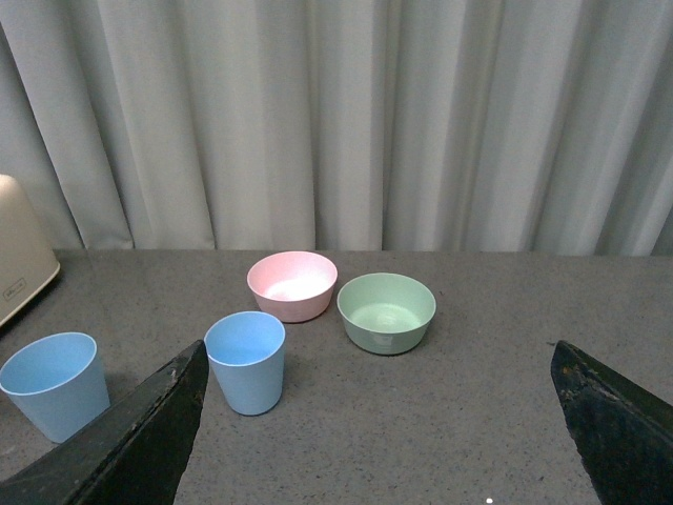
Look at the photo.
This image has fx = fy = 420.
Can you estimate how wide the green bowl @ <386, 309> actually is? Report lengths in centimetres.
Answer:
about 11.2 centimetres
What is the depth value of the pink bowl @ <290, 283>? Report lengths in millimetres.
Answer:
about 607 millimetres
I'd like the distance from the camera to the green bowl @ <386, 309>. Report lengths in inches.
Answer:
about 21.8 inches
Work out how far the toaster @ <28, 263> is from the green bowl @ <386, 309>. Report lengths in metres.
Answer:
about 0.489 metres
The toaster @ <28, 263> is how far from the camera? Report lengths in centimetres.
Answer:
about 56.5 centimetres
